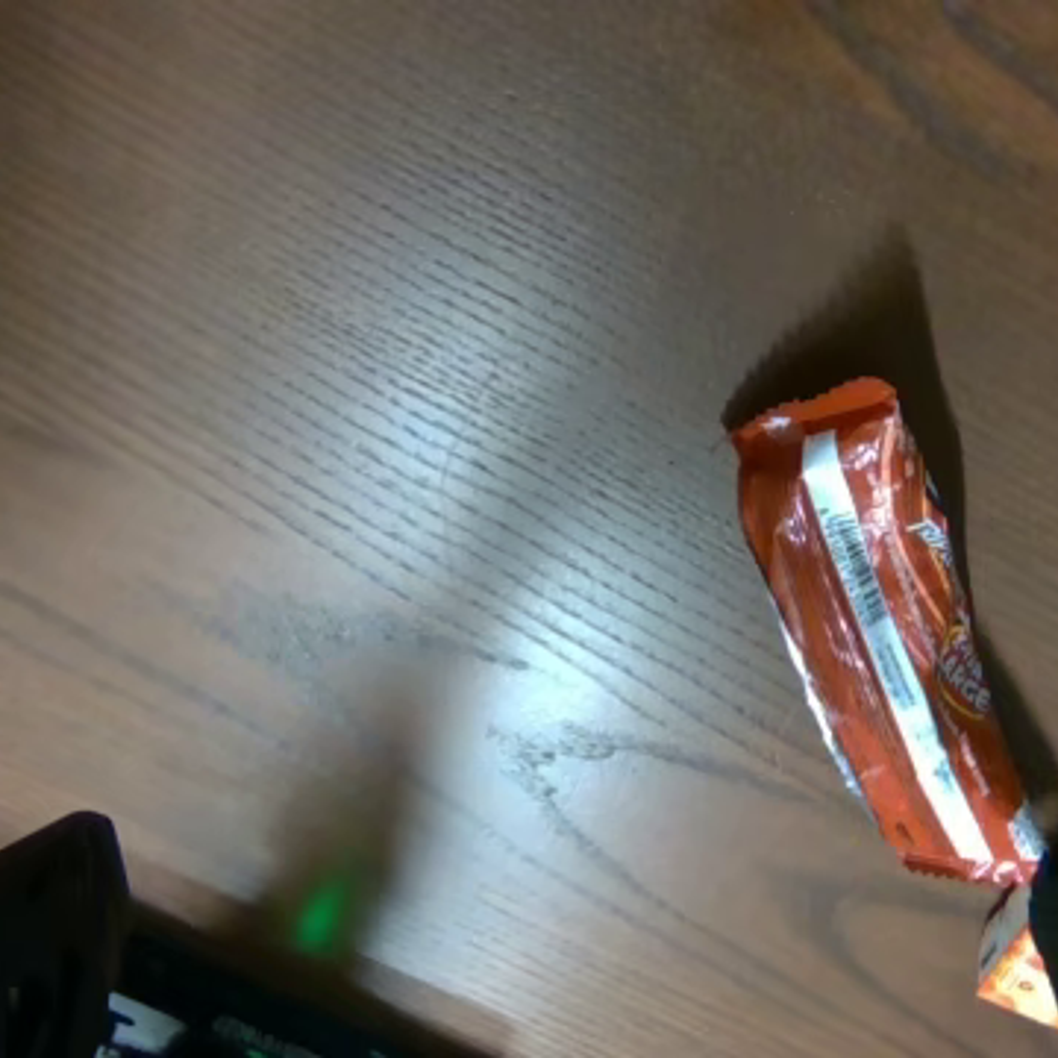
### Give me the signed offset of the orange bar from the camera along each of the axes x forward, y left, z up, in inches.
(9.7, -3.2, -1.0)

